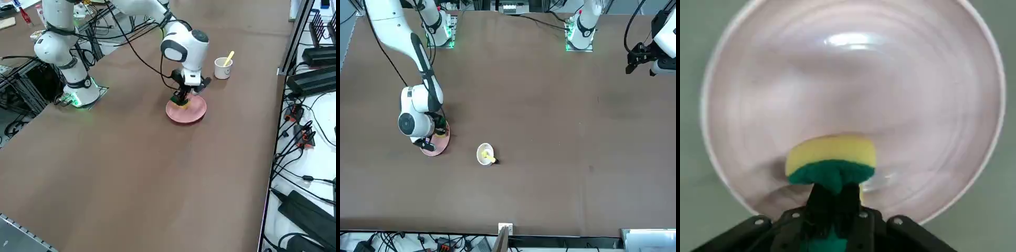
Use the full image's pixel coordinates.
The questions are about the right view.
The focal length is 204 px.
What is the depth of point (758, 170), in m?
0.155
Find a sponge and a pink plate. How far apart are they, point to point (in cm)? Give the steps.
Sponge: at (831, 160), depth: about 14.7 cm
Pink plate: at (853, 89), depth: about 14.5 cm
Gap in the image plane: about 5.3 cm
Depth gap = 14.7 - 14.5 = 0.2 cm
Distance = sqrt(gap in the image plane^2 + depth gap^2) = sqrt(5.3^2 + 0.2^2) = 5.3 cm
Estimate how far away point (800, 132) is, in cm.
15.4
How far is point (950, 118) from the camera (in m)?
0.156
